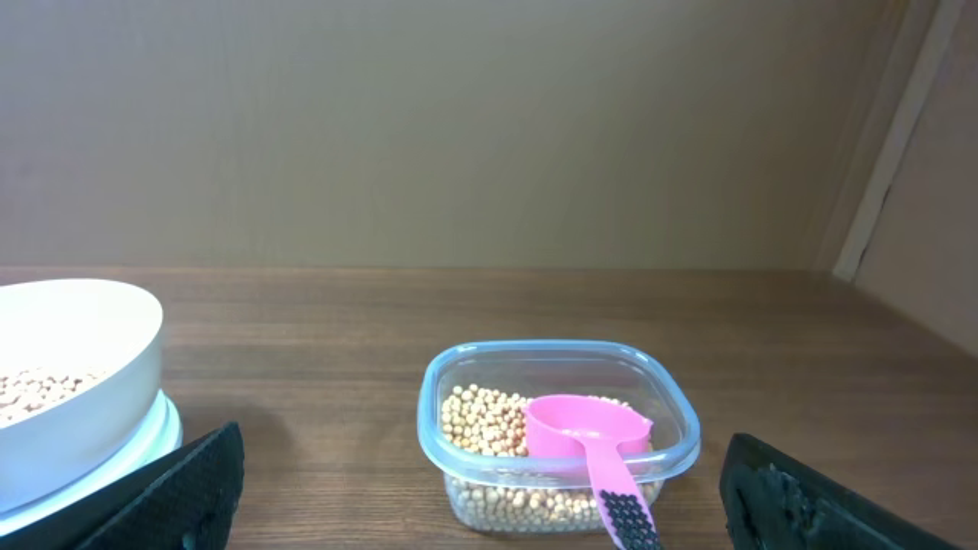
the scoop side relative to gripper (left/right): Right.
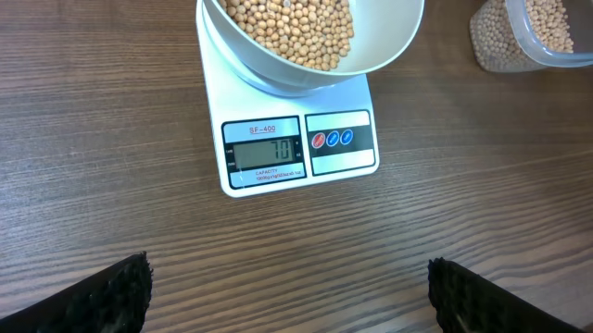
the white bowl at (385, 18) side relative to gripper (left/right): Right.
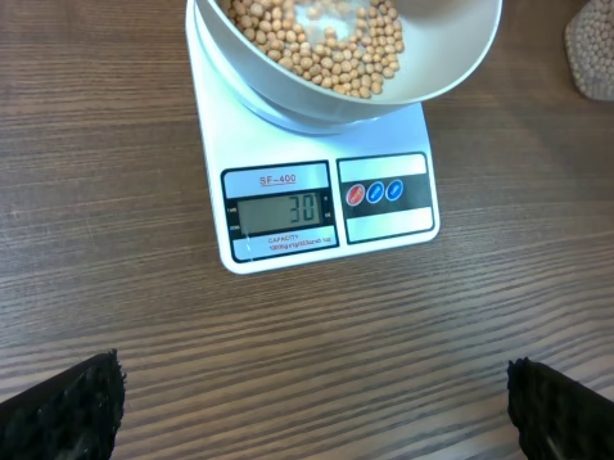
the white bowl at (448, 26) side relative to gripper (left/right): Right.
